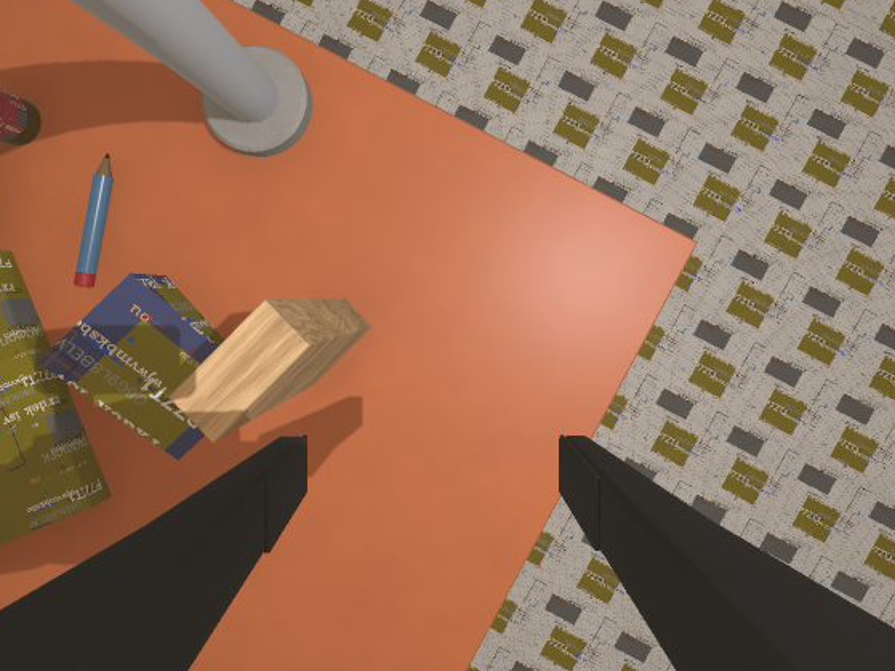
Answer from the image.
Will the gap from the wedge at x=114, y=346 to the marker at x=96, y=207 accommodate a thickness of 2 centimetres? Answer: Yes
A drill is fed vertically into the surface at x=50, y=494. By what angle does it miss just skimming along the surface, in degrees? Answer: About 90 degrees
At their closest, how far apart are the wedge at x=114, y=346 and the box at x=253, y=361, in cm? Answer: About 3 centimetres
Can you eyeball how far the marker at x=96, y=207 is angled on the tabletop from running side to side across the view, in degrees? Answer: About 79 degrees
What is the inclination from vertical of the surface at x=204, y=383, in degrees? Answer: About 90 degrees
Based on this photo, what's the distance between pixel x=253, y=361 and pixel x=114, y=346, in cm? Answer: About 23 centimetres
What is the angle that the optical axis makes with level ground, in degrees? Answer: About 85 degrees
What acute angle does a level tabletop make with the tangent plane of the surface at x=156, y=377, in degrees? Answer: About 22 degrees
